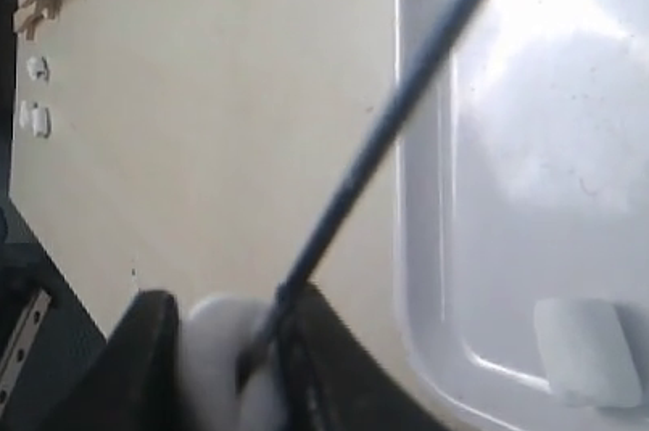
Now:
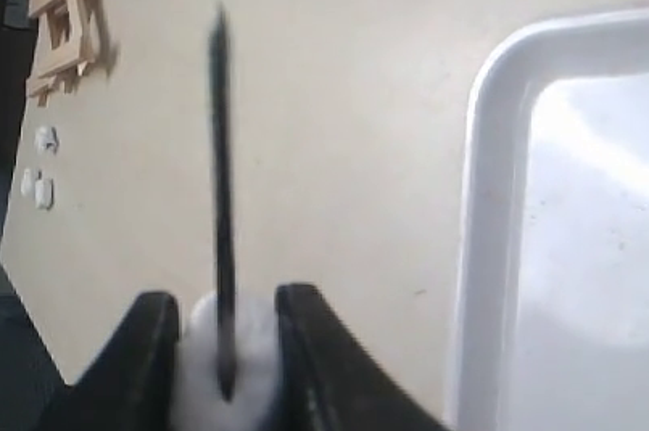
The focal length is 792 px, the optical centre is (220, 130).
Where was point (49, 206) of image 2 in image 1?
[46, 134]
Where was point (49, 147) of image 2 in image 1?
[40, 75]
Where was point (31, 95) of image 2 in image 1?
[20, 30]
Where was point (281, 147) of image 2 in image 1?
[238, 8]
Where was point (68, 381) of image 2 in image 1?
[78, 295]
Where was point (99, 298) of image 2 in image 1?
[96, 208]
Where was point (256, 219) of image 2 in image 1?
[223, 86]
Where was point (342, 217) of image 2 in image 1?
[296, 59]
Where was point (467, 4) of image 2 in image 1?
out of view
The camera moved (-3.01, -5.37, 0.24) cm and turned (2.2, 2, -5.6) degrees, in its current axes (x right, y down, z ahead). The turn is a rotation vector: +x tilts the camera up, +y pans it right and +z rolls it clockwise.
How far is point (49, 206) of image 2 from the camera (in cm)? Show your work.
In image 1: (46, 134)
Lens distortion: small
Corrected for the turn = (46, 134) rotated by (-2.2, -2, 5.6) degrees = (16, 146)
Parallax in y = 146 - 206 = -60 px
Pixels from centre = 146 - 130 = 16 px
Depth = (focal length × move down - pixels from centre × move ahead) / parallax = (792 × (-5.37) - 16 × 0.24) / (-60) = (-4253.04 - 3.84) / (-60) = -4256.88 / (-60) = 70.9 cm
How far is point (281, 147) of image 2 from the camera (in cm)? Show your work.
In image 1: (238, 8)
Lens distortion: small
Corrected for the turn = (238, 8) rotated by (-2.2, -2, 5.6) degrees = (221, 40)
Parallax in y = 40 - 147 = -107 px
Pixels from centre = 40 - 130 = -90 px
Depth = (focal length × move down - pixels from centre × move ahead) / parallax = (792 × (-5.37) - (-90) × 0.24) / (-107) = (-4253.04 - (-21.6)) / (-107) = -4231.44 / (-107) = 39.5 cm
